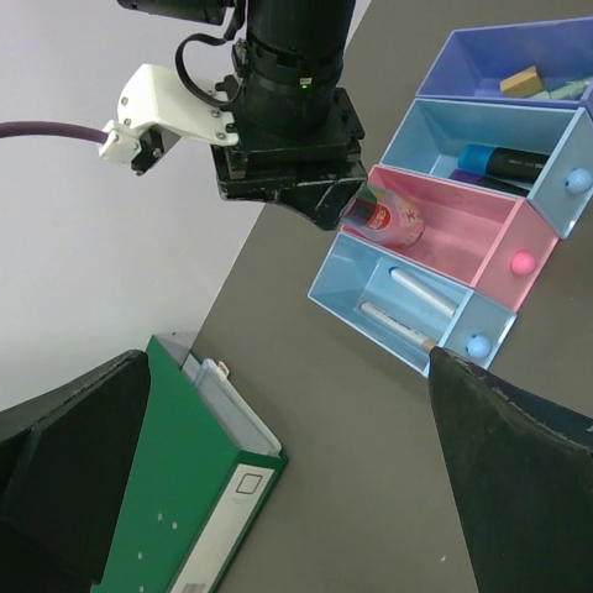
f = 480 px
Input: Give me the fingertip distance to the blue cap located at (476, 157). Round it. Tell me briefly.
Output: It's 0.39 m.
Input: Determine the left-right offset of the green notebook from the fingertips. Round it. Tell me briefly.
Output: Something like 0.08 m left.
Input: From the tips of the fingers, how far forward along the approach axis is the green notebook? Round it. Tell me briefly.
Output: That'd be 0.11 m.
